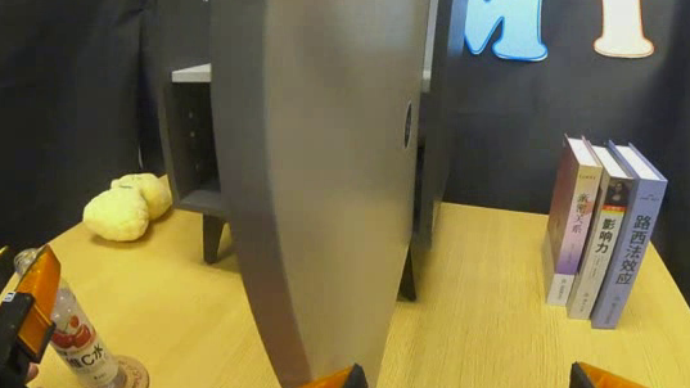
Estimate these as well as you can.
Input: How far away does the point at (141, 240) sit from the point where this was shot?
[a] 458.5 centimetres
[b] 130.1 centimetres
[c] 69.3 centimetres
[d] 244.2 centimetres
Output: c
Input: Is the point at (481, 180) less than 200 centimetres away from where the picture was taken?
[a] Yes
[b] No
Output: a
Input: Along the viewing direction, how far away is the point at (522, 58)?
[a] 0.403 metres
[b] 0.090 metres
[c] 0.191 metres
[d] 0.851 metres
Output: d
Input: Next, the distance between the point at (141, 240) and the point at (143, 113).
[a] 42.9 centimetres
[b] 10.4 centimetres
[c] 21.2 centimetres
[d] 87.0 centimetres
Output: a
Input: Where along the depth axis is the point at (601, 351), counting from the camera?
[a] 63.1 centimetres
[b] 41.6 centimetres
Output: b
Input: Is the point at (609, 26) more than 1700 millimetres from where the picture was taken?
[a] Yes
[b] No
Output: b
